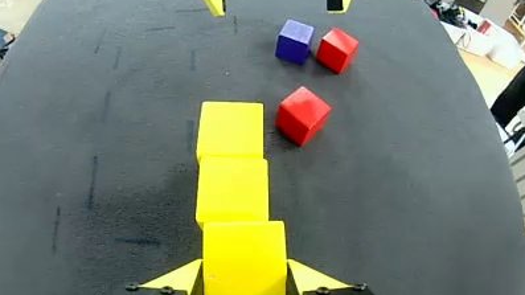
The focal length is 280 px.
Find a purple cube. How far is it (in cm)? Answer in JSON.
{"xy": [294, 39], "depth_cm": 24.5}
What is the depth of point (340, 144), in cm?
23.2
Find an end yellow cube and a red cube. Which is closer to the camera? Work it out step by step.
End yellow cube: pixel (233, 192), depth ≈ 12.0 cm
Red cube: pixel (303, 113), depth ≈ 20.8 cm
Comparison: 12.0 < 20.8
Closer: end yellow cube
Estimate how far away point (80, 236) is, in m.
0.19
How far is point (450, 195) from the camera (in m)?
0.21
